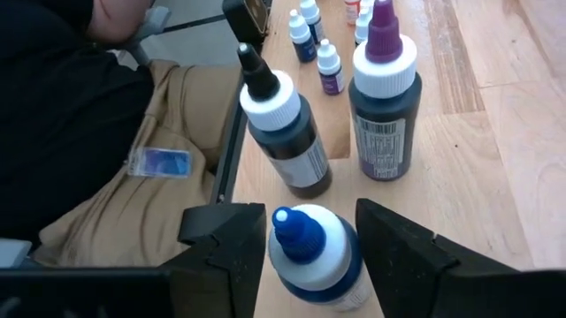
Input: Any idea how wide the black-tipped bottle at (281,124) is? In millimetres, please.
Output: 33 mm
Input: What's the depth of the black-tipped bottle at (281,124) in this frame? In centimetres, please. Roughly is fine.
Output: 14 cm
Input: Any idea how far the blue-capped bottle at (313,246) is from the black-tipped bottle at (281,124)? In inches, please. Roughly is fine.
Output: 3 in
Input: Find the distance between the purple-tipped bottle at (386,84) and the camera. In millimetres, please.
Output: 123 mm
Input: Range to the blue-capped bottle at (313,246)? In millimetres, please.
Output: 85 mm
